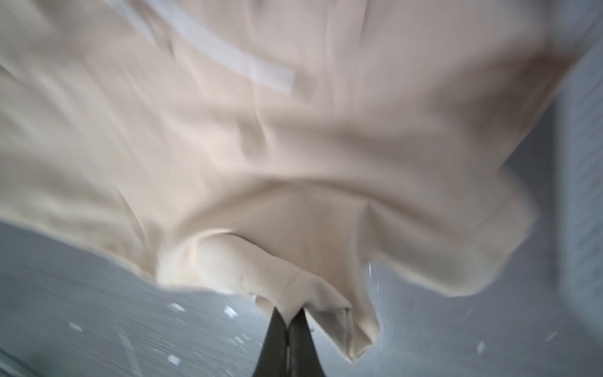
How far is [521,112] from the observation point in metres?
0.14

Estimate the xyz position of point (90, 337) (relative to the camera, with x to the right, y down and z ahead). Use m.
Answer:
(-0.292, 0.203, 0.308)

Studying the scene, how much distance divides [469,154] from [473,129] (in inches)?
0.64

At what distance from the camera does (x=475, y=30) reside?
13.5 cm

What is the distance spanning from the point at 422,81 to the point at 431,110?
0.02m

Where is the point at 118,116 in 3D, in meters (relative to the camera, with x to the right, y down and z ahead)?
(-0.182, -0.073, 0.224)

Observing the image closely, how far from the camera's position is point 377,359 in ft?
0.59

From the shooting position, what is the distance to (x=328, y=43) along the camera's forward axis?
153 mm

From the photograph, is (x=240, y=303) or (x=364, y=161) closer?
(x=364, y=161)

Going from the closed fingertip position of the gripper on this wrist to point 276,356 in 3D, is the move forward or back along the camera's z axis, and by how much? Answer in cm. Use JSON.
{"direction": "back", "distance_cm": 3.1}

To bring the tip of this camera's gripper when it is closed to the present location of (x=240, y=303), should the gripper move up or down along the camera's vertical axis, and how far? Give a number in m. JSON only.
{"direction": "down", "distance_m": 0.063}

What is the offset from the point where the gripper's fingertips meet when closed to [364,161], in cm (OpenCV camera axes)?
(5.7, -7.1, 6.7)

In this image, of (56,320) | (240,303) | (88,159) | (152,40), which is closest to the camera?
(152,40)

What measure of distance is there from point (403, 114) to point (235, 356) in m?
0.27

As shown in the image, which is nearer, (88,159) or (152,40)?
(152,40)

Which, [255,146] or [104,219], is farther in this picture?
[104,219]

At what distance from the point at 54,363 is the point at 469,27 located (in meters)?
0.64

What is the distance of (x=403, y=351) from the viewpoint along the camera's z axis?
6.88 inches

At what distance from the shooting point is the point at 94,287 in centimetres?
30.3

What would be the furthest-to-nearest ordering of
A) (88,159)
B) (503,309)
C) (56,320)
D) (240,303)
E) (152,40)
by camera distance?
(56,320), (88,159), (240,303), (152,40), (503,309)

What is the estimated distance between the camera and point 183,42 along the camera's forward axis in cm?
17.9

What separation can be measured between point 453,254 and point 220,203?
0.20m

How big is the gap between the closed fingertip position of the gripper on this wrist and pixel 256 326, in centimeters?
15.3

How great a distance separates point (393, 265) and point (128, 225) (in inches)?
11.96

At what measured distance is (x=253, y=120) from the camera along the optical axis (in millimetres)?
177

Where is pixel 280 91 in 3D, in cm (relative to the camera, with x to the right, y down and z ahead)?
(-0.8, -7.3, 16.9)

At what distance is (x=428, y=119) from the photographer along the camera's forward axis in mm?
151
